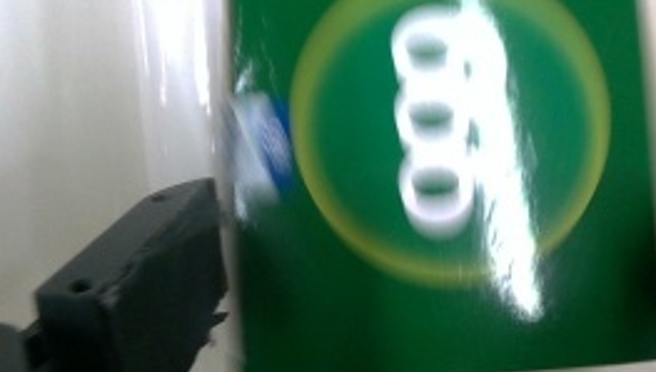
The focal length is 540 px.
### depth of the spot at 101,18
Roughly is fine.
18 cm.

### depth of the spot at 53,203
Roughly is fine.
18 cm.

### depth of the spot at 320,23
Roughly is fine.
10 cm.

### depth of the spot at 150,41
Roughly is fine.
18 cm.

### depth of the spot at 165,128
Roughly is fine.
18 cm.

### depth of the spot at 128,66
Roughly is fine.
18 cm.

